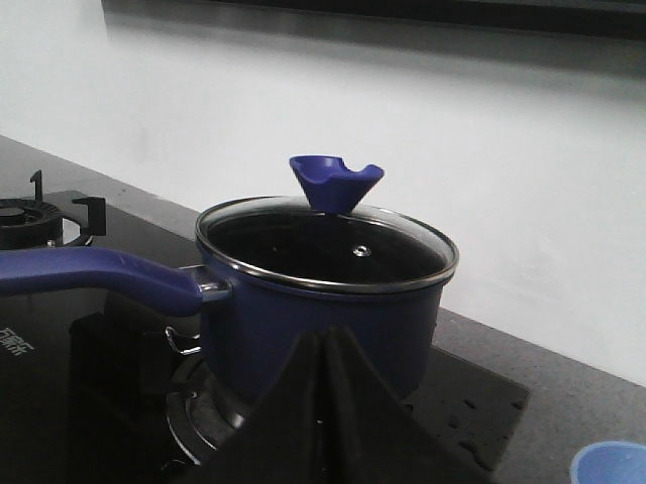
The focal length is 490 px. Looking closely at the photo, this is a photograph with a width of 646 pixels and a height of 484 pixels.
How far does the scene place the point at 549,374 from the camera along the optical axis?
480mm

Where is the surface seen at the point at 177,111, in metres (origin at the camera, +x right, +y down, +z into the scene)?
(-0.235, -0.189, 0.780)

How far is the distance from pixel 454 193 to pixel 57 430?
435 millimetres

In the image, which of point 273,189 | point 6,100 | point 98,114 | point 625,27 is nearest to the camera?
point 625,27

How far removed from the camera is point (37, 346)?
1.373ft

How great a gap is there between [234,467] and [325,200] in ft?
0.857

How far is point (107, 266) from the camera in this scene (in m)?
0.271

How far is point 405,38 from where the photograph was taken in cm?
55.6

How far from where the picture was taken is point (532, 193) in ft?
1.699

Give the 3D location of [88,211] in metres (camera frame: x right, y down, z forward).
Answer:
(-0.288, -0.025, 0.602)

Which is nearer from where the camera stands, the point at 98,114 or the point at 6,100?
the point at 98,114

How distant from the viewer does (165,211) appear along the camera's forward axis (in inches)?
30.69

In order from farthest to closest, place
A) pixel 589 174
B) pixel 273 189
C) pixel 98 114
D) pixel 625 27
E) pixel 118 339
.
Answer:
pixel 98 114, pixel 273 189, pixel 589 174, pixel 118 339, pixel 625 27

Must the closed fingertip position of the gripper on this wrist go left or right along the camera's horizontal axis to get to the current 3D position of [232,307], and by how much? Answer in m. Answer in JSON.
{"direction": "left", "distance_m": 0.054}

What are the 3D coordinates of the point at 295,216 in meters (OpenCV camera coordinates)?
(-0.021, -0.010, 0.329)

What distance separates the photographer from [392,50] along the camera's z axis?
0.567 meters

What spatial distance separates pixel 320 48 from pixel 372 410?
59.7 cm

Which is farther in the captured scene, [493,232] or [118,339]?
[493,232]

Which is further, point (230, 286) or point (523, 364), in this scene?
point (523, 364)

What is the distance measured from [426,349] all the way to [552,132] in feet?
0.984

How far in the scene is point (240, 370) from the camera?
0.942 feet

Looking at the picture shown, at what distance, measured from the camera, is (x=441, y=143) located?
0.558m

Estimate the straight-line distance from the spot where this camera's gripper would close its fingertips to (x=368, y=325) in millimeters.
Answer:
153

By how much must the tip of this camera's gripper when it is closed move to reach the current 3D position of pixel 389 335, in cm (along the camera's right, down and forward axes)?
(3.4, 2.6, 15.9)

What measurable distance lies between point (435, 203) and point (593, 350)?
226 millimetres

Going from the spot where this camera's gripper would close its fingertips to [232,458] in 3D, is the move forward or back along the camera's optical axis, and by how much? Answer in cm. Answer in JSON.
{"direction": "back", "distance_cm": 5.2}

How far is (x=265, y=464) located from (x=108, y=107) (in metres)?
0.923
